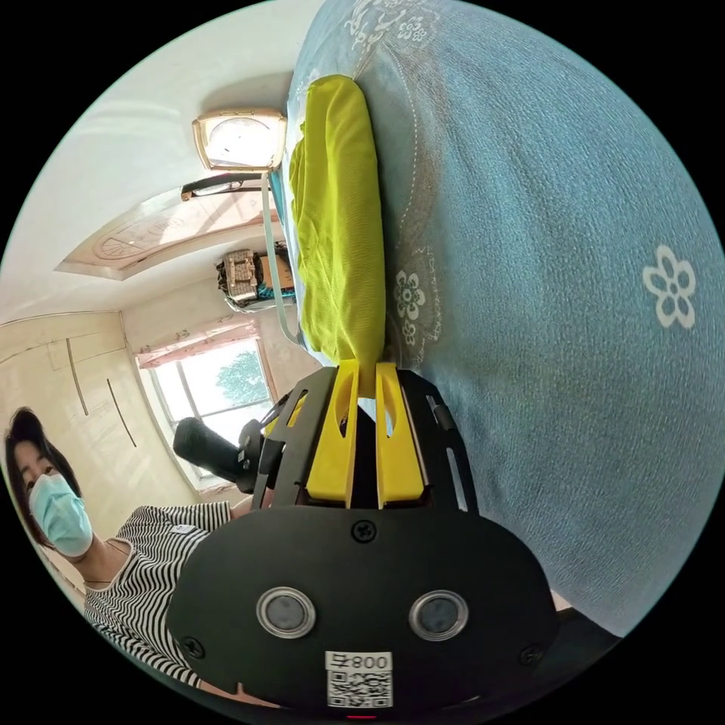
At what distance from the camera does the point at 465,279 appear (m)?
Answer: 0.121
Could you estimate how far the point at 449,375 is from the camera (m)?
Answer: 0.159
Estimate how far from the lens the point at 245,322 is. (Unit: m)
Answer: 3.177
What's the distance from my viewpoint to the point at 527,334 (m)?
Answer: 0.089
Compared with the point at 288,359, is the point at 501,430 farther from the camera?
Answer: no
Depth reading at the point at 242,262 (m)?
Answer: 2.193
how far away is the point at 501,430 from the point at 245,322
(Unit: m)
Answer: 3.801
